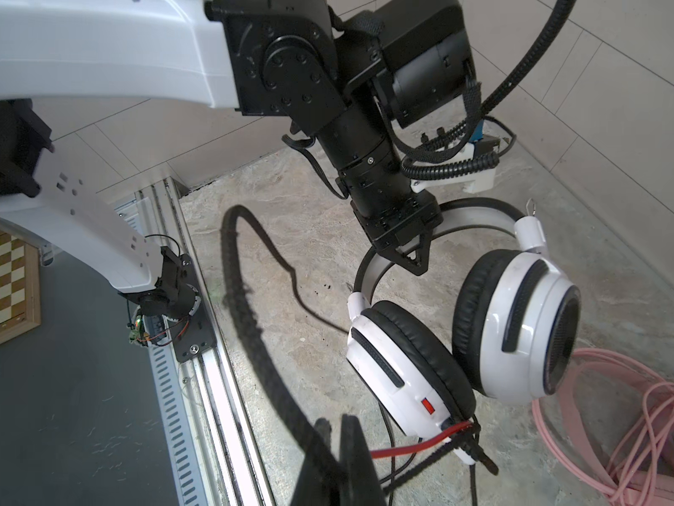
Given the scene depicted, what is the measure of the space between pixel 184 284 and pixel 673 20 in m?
0.796

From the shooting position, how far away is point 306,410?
17.61 inches

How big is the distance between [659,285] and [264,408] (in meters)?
0.696

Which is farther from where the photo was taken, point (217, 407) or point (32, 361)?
point (32, 361)

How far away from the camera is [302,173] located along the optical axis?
2.171ft

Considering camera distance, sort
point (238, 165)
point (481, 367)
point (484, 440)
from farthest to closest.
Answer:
point (238, 165) > point (484, 440) > point (481, 367)

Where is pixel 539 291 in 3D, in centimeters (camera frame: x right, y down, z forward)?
(12.2, 2.2, 17.0)

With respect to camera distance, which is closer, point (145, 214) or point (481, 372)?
point (481, 372)

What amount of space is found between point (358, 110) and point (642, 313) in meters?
0.580

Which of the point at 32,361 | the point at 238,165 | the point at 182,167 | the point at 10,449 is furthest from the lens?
the point at 238,165

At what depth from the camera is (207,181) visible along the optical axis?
740 mm

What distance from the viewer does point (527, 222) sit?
21.8 cm

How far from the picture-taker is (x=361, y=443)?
0.250ft

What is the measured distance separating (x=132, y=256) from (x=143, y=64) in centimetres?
25.4

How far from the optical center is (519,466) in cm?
38.9

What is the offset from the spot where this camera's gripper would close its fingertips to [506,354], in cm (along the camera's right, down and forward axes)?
(10.5, 0.2, 7.9)

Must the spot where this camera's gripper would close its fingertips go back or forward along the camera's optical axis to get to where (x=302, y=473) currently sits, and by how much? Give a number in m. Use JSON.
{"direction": "back", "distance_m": 0.024}

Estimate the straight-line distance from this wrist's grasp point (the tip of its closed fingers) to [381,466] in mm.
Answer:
401

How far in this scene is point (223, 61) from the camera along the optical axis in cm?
17.0

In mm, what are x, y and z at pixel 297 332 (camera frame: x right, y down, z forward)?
(-72, 136, 504)

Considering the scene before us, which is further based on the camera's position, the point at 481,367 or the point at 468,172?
the point at 468,172

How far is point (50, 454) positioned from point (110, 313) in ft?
0.748

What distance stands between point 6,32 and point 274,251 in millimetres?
444

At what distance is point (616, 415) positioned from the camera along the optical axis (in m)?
0.406

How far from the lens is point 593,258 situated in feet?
1.678

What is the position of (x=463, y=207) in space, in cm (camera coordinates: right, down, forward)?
(12.4, -4.0, 28.3)

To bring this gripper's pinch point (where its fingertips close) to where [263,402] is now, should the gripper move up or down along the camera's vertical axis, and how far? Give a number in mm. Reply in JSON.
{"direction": "down", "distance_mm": 176}
